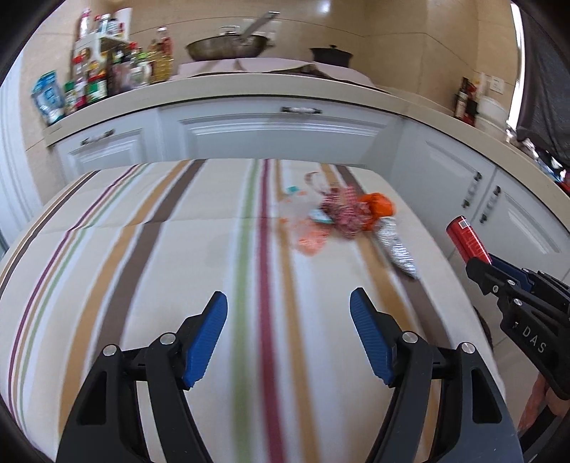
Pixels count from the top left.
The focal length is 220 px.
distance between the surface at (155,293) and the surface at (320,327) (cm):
14.6
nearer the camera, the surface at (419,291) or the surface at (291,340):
surface at (291,340)
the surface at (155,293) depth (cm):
16.7
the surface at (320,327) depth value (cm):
16.0
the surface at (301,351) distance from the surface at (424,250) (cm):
20.2
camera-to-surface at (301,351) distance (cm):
14.4
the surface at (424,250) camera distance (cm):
24.2
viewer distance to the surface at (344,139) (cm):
64.9
